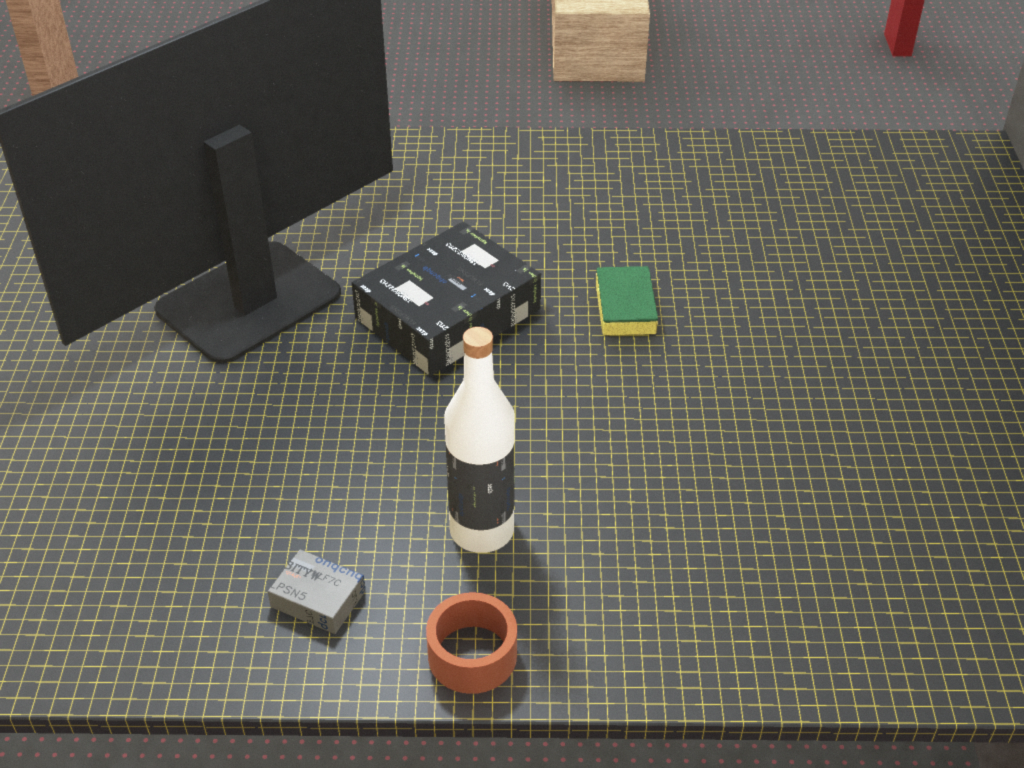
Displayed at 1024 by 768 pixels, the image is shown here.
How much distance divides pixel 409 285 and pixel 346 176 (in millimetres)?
202

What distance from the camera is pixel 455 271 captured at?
1828mm

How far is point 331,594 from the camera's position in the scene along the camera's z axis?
1.477 metres

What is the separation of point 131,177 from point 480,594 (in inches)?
25.93

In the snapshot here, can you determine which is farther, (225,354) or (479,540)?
(225,354)

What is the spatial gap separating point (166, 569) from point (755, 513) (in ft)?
2.264

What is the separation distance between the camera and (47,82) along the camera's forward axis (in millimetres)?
3595

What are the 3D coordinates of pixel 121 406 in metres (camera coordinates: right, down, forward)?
(-0.502, 0.029, 1.730)

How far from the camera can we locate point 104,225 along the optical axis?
1.627m

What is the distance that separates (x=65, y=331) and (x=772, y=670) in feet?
3.079

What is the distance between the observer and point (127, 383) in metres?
1.761

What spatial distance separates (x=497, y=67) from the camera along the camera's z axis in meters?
3.938

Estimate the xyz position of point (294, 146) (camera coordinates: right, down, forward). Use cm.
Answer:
(-28.9, -31.5, 178.7)

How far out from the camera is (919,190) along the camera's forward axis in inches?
81.68

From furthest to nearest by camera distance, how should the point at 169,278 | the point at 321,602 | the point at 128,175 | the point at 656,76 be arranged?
1. the point at 656,76
2. the point at 169,278
3. the point at 128,175
4. the point at 321,602

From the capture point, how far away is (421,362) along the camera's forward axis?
1771mm

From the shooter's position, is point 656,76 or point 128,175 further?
point 656,76
